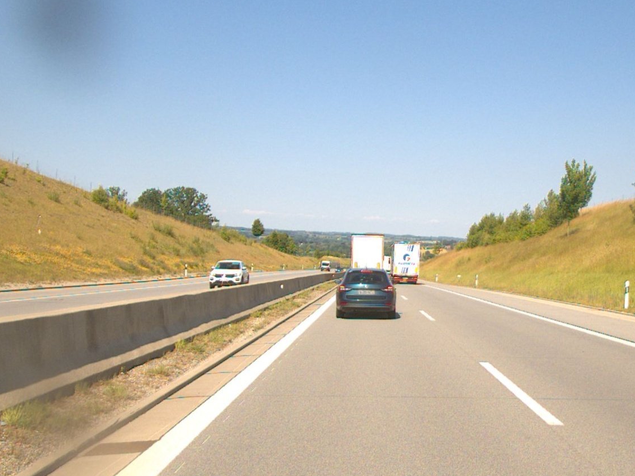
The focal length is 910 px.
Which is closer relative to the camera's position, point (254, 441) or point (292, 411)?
point (254, 441)

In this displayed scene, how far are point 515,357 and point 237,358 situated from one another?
474 centimetres

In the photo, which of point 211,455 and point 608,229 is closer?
point 211,455

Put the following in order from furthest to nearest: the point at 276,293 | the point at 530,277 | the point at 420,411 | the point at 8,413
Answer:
the point at 530,277 → the point at 276,293 → the point at 420,411 → the point at 8,413

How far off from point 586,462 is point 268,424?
123 inches

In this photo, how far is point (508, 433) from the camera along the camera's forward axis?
327 inches

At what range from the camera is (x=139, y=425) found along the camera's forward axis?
9.09 metres

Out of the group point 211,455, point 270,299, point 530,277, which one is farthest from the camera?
point 530,277

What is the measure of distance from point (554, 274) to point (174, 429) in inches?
2212

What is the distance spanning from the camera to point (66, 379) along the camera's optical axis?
401 inches

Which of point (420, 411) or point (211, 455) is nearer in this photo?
point (211, 455)

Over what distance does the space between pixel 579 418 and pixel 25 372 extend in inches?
222

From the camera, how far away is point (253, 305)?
87.6ft

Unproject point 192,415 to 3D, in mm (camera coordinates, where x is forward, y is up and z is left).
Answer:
(9357, -1719, 1271)

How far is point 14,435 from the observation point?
7.91m

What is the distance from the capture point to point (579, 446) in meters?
7.61

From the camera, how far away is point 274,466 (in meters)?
6.93

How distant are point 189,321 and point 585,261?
43.5m

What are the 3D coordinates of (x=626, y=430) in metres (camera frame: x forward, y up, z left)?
(8.51, -1.77, -2.96)

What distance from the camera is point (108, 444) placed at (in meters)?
8.23

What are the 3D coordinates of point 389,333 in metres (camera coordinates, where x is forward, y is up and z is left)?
(20.86, -2.10, -1.65)

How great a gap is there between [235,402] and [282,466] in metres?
3.30

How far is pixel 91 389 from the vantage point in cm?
1046
